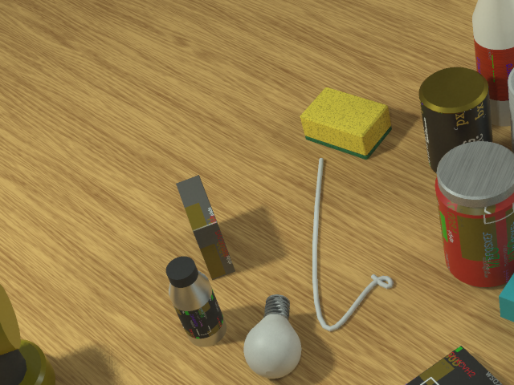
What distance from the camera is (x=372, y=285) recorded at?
1080 mm

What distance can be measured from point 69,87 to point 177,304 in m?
0.520

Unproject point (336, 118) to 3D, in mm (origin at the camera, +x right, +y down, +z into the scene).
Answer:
(94, -88, 1219)

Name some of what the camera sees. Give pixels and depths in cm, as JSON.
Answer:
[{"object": "jar", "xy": [477, 212], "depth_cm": 96.9}, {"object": "can", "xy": [454, 111], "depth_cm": 108.5}]

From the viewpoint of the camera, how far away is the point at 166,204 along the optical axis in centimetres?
124.0

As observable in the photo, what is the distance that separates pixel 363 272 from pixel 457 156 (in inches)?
6.97

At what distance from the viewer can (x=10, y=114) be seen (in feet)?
4.698

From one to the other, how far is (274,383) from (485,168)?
0.974 feet

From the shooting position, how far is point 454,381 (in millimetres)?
967

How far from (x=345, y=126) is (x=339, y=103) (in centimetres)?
4.3

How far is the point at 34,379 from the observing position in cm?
105.4

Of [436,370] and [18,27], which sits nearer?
[436,370]

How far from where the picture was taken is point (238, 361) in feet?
3.468

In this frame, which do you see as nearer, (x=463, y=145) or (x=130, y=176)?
(x=463, y=145)

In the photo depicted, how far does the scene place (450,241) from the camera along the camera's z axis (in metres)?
1.021

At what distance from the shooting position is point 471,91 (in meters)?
1.096

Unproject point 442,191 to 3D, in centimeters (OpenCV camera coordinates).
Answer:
(17.7, -0.1, 98.6)

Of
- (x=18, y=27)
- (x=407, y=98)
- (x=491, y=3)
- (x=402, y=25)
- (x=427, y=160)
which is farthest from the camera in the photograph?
(x=18, y=27)
